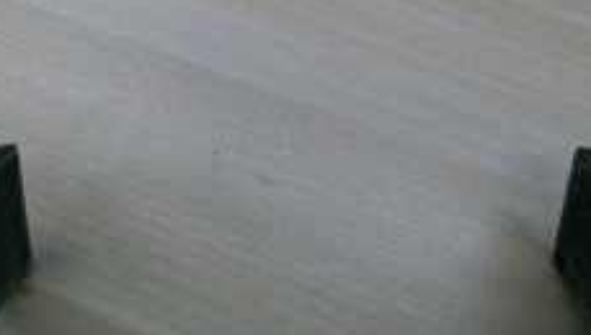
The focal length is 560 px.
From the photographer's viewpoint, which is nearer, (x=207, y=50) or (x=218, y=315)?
(x=218, y=315)

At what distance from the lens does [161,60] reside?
0.387 feet

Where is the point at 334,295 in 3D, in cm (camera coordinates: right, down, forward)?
(0.6, 2.3, 10.3)

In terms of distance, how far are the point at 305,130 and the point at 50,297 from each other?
0.06m

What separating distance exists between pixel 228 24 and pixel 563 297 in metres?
0.09

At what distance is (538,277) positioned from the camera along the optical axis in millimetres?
108

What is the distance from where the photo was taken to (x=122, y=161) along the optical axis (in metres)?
0.11

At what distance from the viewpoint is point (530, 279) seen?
10.8 centimetres

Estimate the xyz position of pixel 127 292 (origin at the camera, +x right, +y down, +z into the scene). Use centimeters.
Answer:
(-3.0, 2.2, 9.9)

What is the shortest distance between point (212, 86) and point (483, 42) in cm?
6.1

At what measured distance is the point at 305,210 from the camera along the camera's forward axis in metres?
0.11

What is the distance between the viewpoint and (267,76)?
0.12 m

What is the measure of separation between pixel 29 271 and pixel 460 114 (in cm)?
9.0

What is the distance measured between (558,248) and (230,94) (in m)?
0.07

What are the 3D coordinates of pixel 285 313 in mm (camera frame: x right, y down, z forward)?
(-2, 26, 100)

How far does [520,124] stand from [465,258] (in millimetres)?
32

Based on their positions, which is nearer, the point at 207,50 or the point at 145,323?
the point at 145,323

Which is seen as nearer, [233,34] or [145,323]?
[145,323]

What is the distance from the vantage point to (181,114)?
11.3 centimetres

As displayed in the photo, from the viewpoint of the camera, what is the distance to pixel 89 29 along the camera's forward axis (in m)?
0.12

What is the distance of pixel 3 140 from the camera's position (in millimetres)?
108
